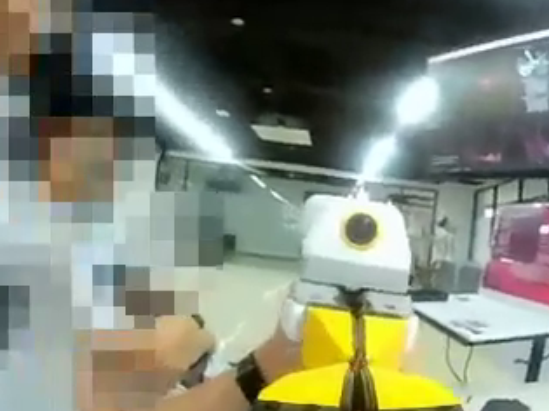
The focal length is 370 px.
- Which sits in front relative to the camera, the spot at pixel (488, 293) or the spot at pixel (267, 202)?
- I'd say the spot at pixel (488, 293).
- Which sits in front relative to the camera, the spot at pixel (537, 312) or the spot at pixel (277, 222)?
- I'd say the spot at pixel (537, 312).
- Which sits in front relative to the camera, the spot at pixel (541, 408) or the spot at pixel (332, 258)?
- I'd say the spot at pixel (332, 258).
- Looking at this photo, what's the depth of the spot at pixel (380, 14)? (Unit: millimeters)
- 2455 mm.
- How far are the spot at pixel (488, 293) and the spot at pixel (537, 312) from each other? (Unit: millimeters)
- I get 191 mm.
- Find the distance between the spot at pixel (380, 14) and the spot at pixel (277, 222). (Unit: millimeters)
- Roughly 2947 mm in a straight line.
